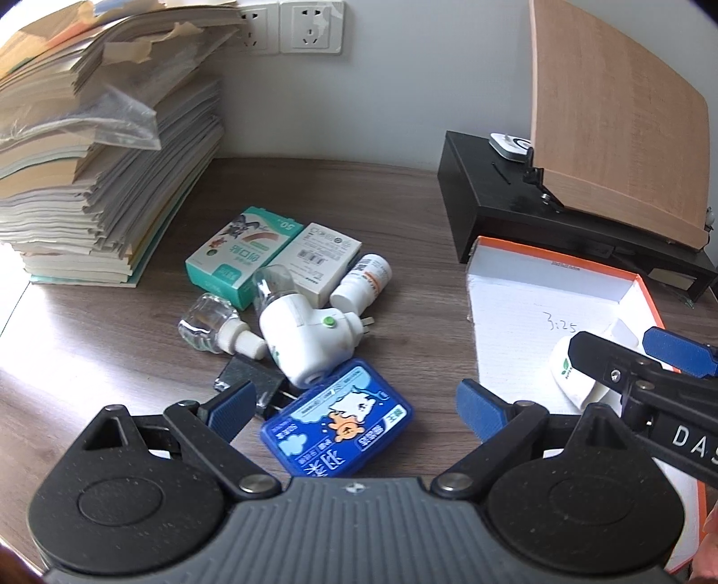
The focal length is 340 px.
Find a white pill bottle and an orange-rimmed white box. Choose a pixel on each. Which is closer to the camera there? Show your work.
White pill bottle: at (367, 278), depth ≈ 28.4 cm
Orange-rimmed white box: at (529, 297), depth ≈ 32.5 cm
Depths: 28.4 < 32.5
Closer: white pill bottle
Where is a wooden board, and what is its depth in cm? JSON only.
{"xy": [619, 128], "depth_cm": 27.3}
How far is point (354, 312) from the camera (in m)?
0.278
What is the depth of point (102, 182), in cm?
20.7
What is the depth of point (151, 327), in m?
0.273
